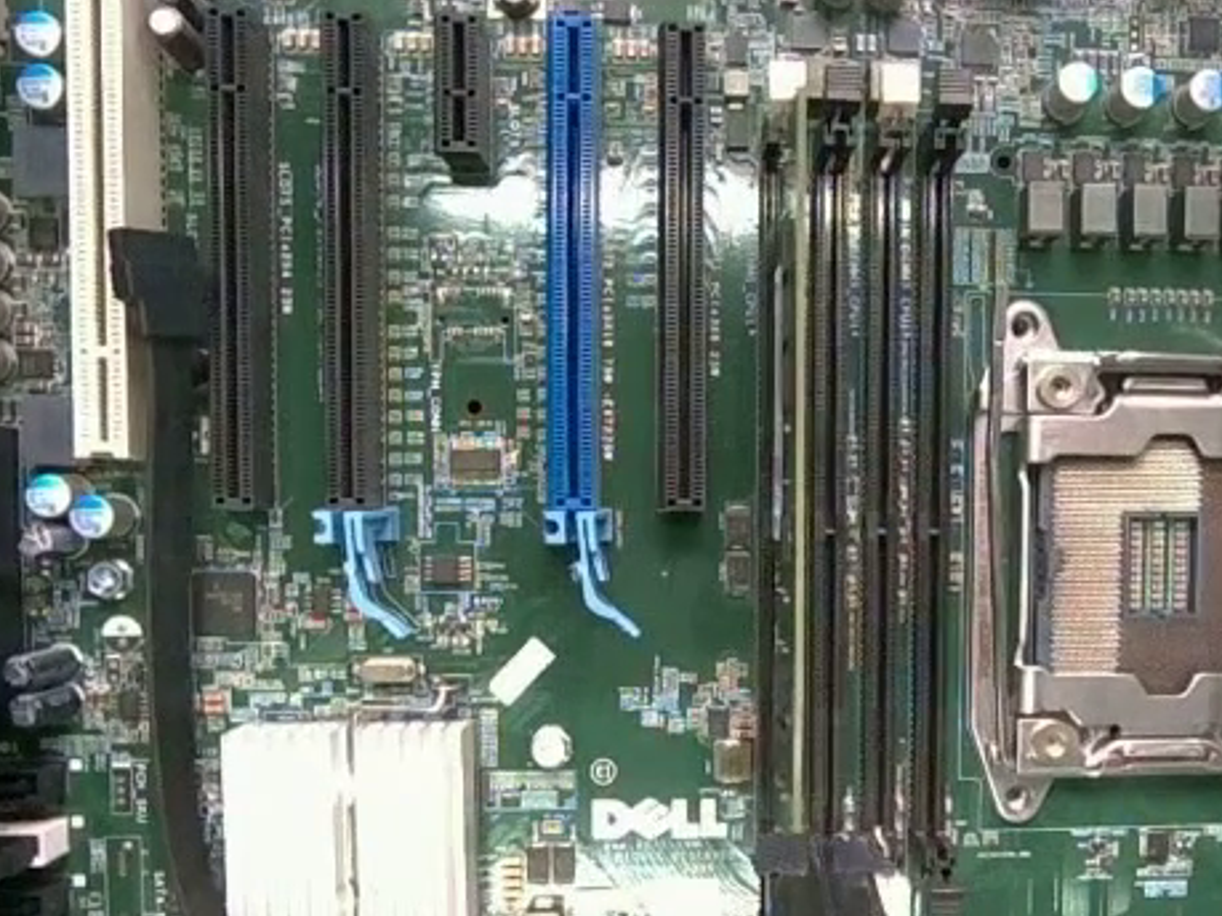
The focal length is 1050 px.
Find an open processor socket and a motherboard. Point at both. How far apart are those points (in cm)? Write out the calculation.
Open processor socket: pixel (1159, 552), depth ≈ 20.9 cm
Motherboard: pixel (579, 701), depth ≈ 20.4 cm
Offset in the image plane ≈ 11.9 cm
Depth offset = 20.9 - 20.4 = 0.5 cm
Distance = √(offset in the image plane² + depth offset²) = √(11.9² + 0.5²) = 11.9 cm
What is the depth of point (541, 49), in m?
0.199
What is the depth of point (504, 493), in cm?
20.2
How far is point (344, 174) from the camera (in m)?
0.193
